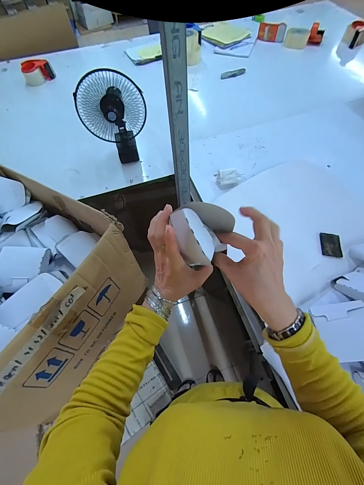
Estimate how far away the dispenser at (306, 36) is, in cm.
130.8
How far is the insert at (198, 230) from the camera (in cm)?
31.7
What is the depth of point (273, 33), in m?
1.288
